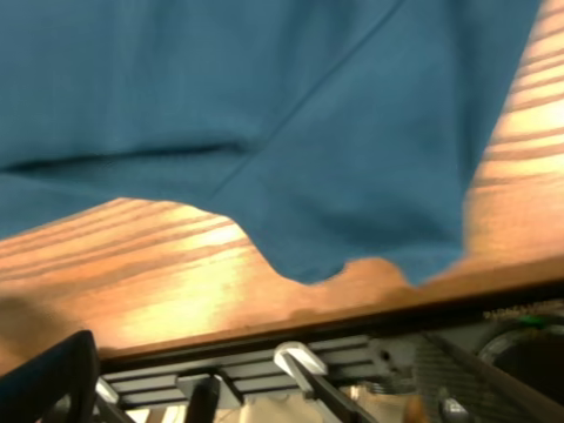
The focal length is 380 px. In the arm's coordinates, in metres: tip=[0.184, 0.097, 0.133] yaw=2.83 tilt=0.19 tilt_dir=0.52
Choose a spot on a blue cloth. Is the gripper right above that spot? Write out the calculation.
Blue cloth: at (295, 115)
Spot straight below the gripper: (296, 145)
Error right in the image ≈ -0.001 m
Error up in the image ≈ 0.016 m
Image right, in the arm's axes = (cos(yaw), sin(yaw)) = (cos(2.83), sin(2.83)) = (-0.952, 0.307)
Image up, in the arm's axes = (-sin(yaw), cos(yaw)) = (-0.307, -0.952)
Move = error right * image right + error up * image up = -0.001 * (-0.952, 0.307) + 0.016 * (-0.307, -0.952) = (-0.004, -0.016) m
Target = tip + move = (0.184, 0.097) + (-0.004, -0.016) = (0.180, 0.081) m
Distance to move = sqrt((-0.004)^2 + (-0.016)^2) = 0.016 m
Lined up (within 0.02 m)? 0.016 < 0.02, so yes
